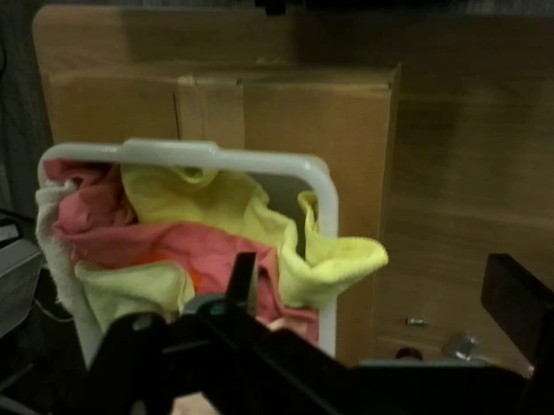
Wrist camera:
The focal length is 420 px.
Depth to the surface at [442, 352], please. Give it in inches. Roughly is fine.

Roughly 29 inches.

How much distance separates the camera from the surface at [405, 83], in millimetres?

I'd say 597 millimetres.

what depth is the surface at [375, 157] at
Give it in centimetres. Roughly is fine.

Roughly 38 centimetres from the viewpoint.

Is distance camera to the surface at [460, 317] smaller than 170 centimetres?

yes

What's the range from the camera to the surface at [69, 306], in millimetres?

427 millimetres from the camera.

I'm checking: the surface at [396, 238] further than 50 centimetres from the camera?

yes

